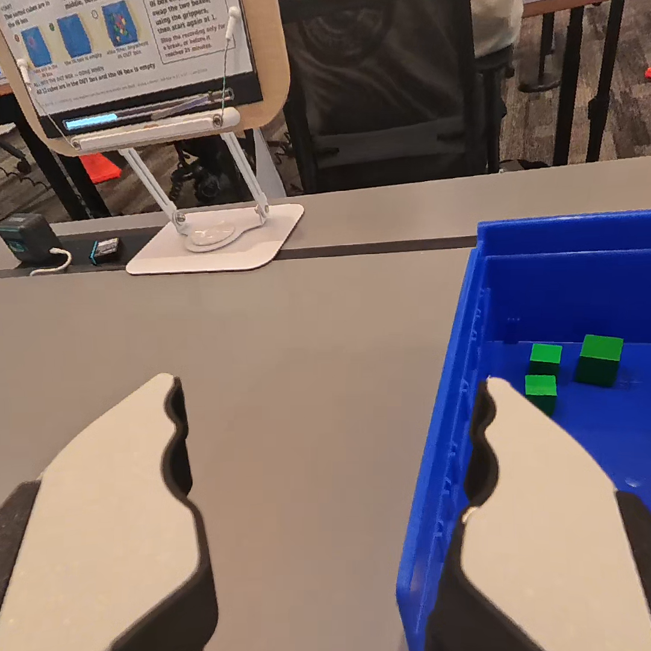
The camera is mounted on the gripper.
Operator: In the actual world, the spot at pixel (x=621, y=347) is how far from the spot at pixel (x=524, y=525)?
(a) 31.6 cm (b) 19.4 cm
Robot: a
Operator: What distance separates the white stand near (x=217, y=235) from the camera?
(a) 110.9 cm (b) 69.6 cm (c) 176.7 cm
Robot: b
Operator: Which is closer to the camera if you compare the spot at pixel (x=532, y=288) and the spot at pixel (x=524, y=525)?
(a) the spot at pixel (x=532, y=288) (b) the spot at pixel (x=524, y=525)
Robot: b
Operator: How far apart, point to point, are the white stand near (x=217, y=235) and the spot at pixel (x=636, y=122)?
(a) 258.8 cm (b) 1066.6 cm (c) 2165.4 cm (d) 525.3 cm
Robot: a
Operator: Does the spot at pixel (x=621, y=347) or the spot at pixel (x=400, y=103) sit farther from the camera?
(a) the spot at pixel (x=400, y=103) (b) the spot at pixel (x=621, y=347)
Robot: a
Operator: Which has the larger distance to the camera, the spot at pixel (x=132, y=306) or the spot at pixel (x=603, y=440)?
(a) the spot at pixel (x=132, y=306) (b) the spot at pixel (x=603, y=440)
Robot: a
